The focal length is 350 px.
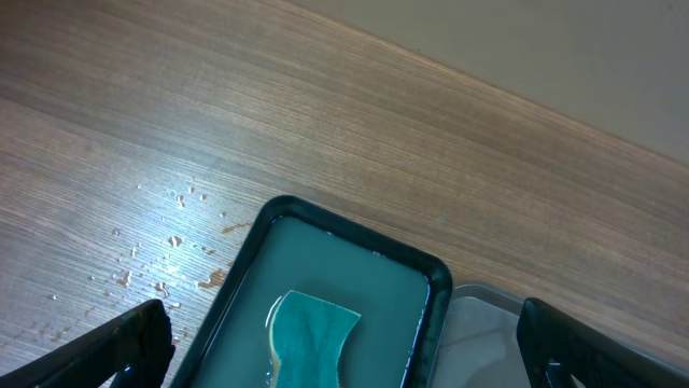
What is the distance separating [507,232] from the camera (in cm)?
38.7

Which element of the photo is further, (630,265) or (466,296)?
(630,265)

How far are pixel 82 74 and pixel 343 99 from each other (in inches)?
11.64

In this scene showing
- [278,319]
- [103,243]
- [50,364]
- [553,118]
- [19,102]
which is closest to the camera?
[50,364]

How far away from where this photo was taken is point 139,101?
384 mm

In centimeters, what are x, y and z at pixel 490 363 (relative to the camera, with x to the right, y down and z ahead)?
(13.9, 16.1, 33.0)

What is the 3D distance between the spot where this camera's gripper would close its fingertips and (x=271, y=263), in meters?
0.251

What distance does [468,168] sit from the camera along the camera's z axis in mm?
412

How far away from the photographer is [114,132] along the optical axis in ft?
1.201

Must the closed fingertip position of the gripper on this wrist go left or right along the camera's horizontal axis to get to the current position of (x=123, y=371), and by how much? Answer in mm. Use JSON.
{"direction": "left", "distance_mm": 50}

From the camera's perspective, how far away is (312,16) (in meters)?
0.468

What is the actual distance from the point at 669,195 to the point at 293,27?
1.732ft

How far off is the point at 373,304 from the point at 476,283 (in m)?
0.110

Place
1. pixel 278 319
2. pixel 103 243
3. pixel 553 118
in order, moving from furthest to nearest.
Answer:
pixel 553 118 > pixel 103 243 > pixel 278 319

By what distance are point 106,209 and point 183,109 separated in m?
0.132

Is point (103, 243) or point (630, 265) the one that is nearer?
point (103, 243)

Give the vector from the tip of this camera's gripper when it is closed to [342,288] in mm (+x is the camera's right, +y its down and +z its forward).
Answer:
(-1, 56, 241)

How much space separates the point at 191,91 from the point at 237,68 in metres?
0.061

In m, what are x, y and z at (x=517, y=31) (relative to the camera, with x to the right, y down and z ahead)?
(0.237, -0.224, 0.475)

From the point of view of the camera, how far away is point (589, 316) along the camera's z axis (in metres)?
0.364

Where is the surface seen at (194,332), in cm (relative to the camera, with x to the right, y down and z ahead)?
(-13.2, 12.1, 30.6)

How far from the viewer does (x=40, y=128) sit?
0.356 m

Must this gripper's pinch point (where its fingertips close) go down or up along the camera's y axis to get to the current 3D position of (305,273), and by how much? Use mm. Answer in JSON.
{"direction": "down", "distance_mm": 41}

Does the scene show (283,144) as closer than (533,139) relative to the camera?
Yes

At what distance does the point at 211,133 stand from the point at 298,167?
10.3cm

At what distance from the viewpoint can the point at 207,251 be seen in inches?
13.13

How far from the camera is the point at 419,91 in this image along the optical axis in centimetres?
44.5
